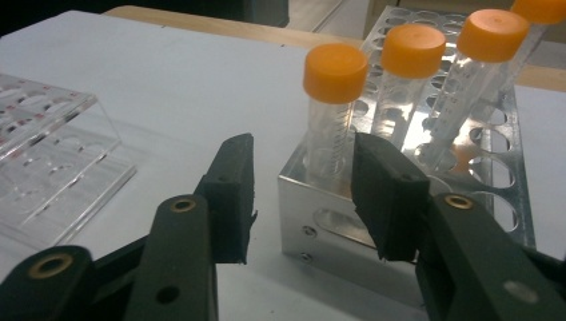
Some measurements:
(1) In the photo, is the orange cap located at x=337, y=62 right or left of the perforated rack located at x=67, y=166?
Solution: right
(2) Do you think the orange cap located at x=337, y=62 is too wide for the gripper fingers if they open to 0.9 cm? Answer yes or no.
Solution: Yes
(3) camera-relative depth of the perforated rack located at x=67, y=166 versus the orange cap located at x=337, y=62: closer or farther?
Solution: farther
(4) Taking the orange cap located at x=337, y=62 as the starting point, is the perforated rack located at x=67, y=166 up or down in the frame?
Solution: down
